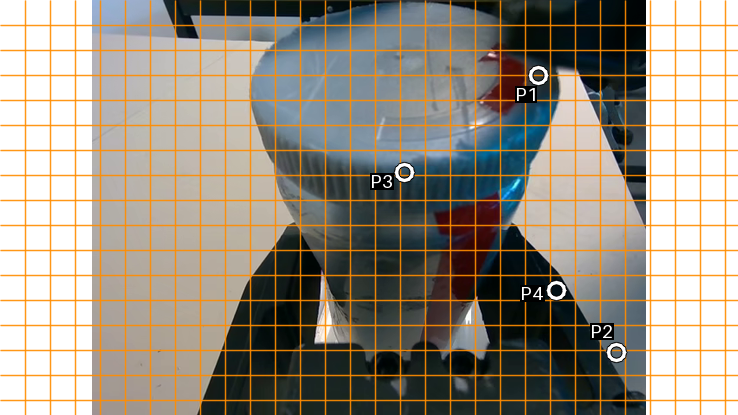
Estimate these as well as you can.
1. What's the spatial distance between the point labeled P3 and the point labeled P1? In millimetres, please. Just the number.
32
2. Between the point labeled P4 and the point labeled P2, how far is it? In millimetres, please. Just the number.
156
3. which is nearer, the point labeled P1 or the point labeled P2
point labeled P1
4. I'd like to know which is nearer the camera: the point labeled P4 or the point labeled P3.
point labeled P3
